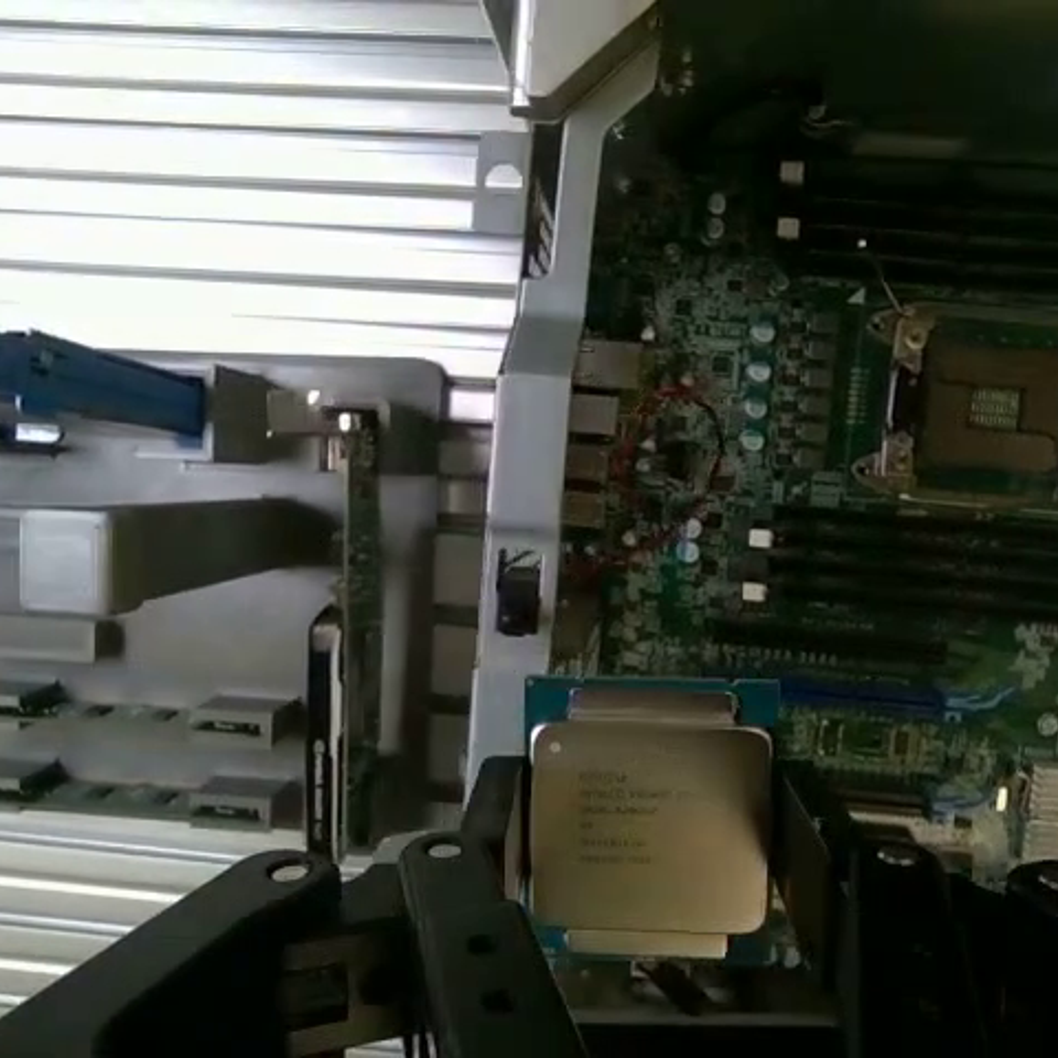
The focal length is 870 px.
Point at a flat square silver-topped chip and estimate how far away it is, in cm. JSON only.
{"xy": [653, 834], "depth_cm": 14.1}
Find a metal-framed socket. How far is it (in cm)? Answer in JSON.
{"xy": [992, 406], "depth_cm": 33.5}
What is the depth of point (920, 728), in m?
0.349
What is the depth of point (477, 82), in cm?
35.4
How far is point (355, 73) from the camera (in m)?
0.358
